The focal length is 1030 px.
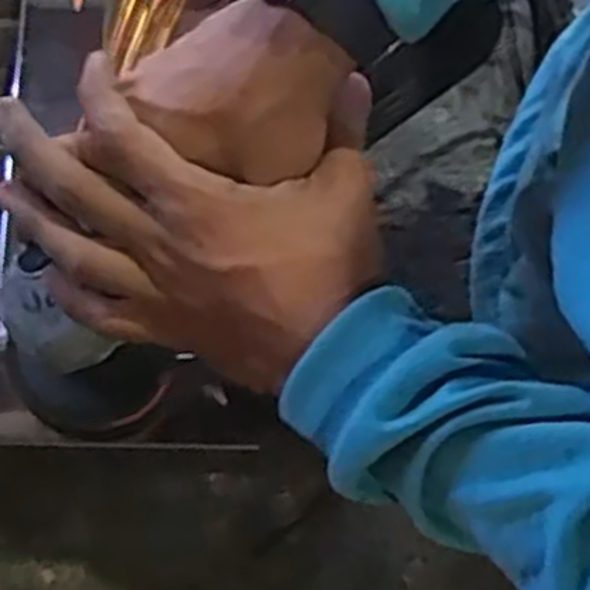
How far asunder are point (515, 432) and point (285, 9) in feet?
0.577

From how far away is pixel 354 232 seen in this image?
1.326ft

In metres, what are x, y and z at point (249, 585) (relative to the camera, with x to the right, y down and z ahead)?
(-0.025, 0.159, 0.551)

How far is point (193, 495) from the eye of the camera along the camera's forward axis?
573 mm

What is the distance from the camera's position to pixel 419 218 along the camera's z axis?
2.153 feet

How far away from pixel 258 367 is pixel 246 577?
19.4cm

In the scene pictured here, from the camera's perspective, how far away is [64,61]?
2.034 ft

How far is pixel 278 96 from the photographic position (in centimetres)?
40.0

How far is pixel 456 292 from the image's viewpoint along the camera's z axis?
2.090 feet

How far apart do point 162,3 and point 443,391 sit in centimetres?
35.3

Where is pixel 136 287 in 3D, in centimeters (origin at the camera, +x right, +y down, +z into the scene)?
(-6.4, -0.2, 41.5)

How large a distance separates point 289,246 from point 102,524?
24.2 cm

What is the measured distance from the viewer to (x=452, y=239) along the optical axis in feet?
2.136

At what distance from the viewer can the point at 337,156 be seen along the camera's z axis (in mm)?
426

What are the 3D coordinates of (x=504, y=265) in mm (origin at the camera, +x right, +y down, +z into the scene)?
(105, -14, 529)

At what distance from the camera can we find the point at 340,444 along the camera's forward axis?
14.40 inches
